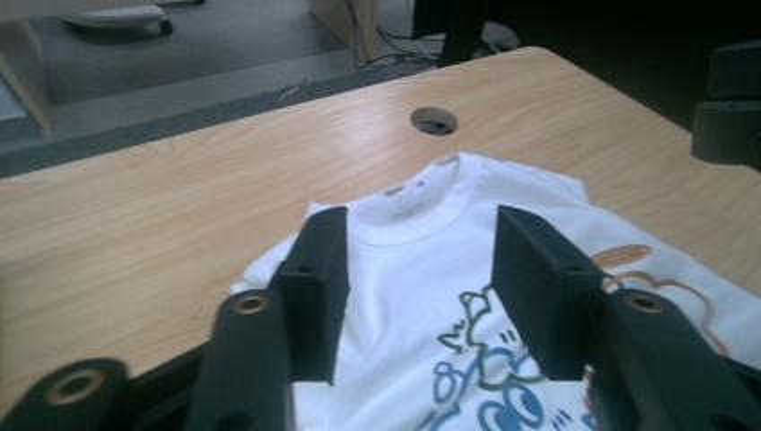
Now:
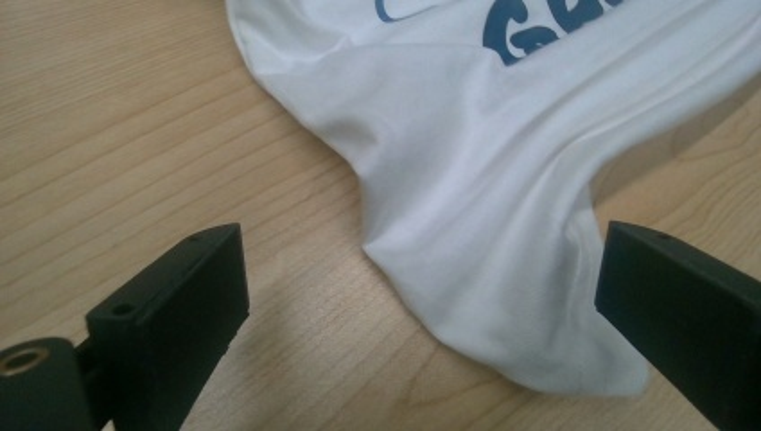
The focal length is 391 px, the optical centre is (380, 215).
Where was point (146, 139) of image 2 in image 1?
out of view
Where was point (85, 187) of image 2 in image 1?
out of view
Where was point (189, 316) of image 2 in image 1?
on the gripper
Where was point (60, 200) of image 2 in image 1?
out of view
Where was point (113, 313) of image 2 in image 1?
on the gripper
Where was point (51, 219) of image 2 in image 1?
out of view
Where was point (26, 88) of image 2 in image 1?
out of view
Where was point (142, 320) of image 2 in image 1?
on the gripper
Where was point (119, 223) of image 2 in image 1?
out of view
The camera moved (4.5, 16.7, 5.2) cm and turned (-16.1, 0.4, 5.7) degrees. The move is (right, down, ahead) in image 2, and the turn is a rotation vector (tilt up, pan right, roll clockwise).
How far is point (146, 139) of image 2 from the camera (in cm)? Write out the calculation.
Same point in image 1: out of view, so can't triangulate
Estimated depth ≈ 13.6 cm
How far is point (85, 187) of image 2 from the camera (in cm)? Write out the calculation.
Same point in image 1: out of view, so can't triangulate
Estimated depth ≈ 12.7 cm
